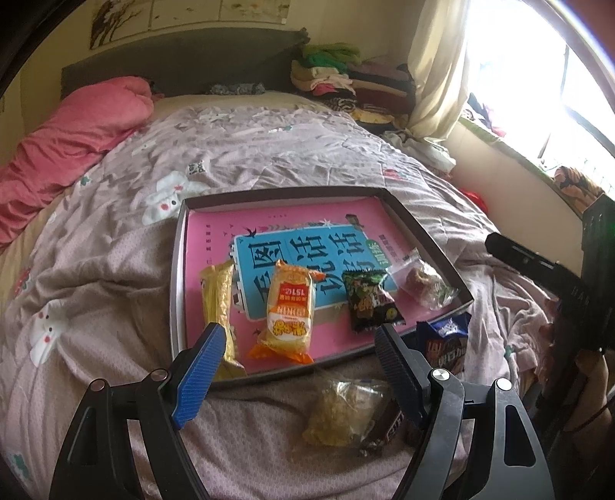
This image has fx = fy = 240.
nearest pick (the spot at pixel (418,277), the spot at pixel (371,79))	the spot at pixel (418,277)
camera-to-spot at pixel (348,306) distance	23cm
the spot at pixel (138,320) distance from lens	18cm
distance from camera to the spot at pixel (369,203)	35cm
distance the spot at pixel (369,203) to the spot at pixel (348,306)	19cm
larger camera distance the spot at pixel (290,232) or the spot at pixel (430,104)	the spot at pixel (430,104)
